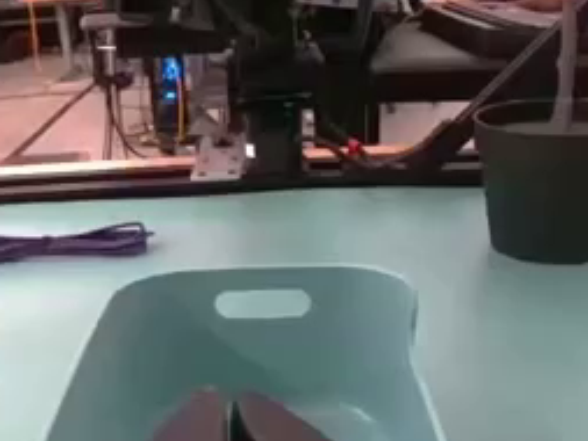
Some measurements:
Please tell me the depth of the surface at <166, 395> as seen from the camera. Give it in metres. about 0.361m
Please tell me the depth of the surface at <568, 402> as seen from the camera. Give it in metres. about 0.384m
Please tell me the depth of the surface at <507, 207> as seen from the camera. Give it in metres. about 0.556m
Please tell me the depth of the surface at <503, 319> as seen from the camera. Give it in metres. about 0.465m
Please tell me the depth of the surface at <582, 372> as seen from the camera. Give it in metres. about 0.410m
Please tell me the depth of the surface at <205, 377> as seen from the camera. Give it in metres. about 0.373m
